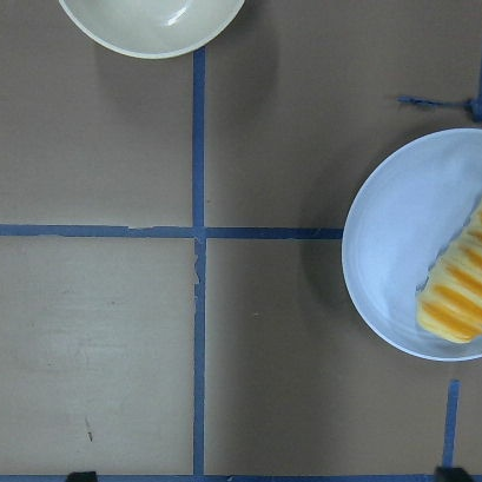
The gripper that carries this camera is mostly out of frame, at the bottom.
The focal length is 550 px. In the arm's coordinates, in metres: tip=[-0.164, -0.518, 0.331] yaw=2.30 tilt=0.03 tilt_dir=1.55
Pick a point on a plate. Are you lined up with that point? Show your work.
Plate: at (417, 200)
Going straight down, the gripper lands at: (227, 298)
Error right in the picture ≈ 0.169 m
Error up in the picture ≈ 0.085 m
Picture right, in the arm's axes = (cos(yaw), sin(yaw)) = (cos(2.30), sin(2.30)) = (-0.666, 0.746)
Picture up, in the arm's axes = (-sin(yaw), cos(yaw)) = (-0.746, -0.666)
Move = error right × picture right + error up × picture up = 0.169 × (-0.666, 0.746) + 0.085 × (-0.746, -0.666) = (-0.176, 0.069) m
Target = tip + move = (-0.164, -0.518) + (-0.176, 0.069) = (-0.340, -0.449) m
Distance to move = √((-0.176)² + 0.069²) = 0.189 m
Lined up (within 0.02 m)? 0.189 ≥ 0.02, so no
